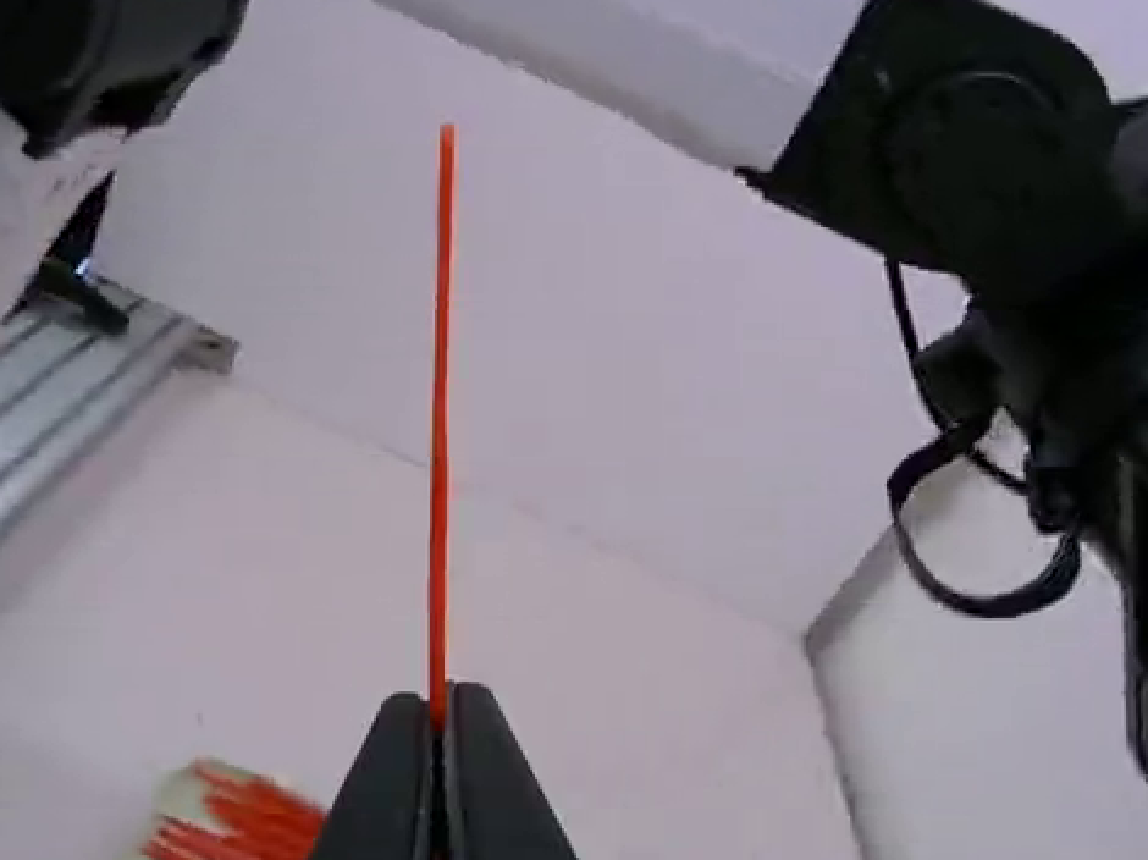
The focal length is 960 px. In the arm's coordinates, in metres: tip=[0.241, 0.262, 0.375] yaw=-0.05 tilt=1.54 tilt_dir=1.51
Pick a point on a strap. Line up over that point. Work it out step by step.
Strap: pixel (958, 438)
Going straight down, the gripper lands: below the image
Error right in the image ≈ 0.158 m
Error up in the image ≈ 0.163 m
Image right, in the arm's axes = (cos(yaw), sin(yaw)) = (cos(-0.05), sin(-0.05)) = (0.999, -0.050)
Image up, in the arm's axes = (-sin(yaw), cos(yaw)) = (0.050, 0.999)
Move = error right · image right + error up · image up = 0.158 · (0.999, -0.050) + 0.163 · (0.050, 0.999) = (0.166, 0.155) m
Goal = tip + move = (0.241, 0.262) + (0.166, 0.155) = (0.407, 0.417) m
Length of the move = √(0.166² + 0.155²) = 0.227 m
Already lined up (within 0.02 m)? 0.227 ≥ 0.02, so no
